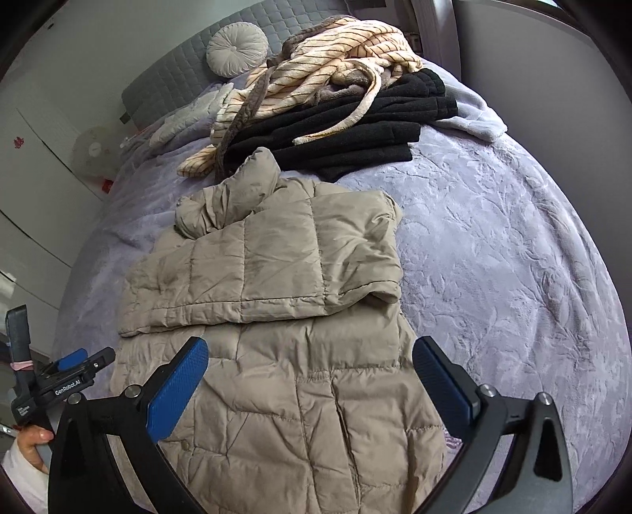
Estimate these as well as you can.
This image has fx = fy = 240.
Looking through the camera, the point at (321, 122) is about 0.35 m away.
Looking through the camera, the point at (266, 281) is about 0.26 m away.
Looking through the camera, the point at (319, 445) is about 0.17 m away.
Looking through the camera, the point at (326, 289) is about 0.23 m away.
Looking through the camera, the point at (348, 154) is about 0.33 m away.
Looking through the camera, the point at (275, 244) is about 0.28 m away.
